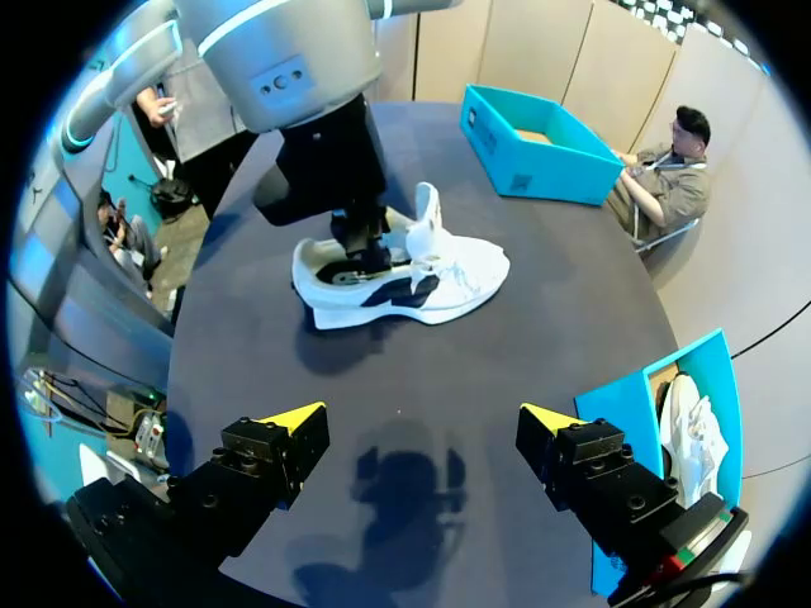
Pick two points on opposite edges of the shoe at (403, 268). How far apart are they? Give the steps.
Real span ≈ 23.1 cm
Edges: (313, 312), (467, 237)
Apparent span = √((467 - 313)² + (312 - 237)²) = 171 px
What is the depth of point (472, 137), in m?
0.577
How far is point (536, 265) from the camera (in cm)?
42.5
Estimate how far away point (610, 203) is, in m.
0.975
